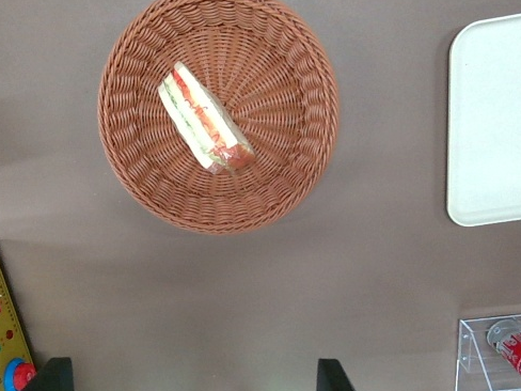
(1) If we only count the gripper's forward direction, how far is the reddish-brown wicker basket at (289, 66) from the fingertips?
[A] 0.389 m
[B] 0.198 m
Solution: A
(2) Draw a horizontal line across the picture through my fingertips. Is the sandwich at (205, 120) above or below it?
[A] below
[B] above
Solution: B
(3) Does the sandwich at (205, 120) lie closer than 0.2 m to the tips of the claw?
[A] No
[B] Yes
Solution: A
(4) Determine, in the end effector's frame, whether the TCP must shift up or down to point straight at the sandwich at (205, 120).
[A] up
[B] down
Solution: A
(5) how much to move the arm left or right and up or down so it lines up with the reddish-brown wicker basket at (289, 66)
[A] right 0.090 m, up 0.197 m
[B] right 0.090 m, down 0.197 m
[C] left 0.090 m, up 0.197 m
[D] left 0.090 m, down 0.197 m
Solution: A
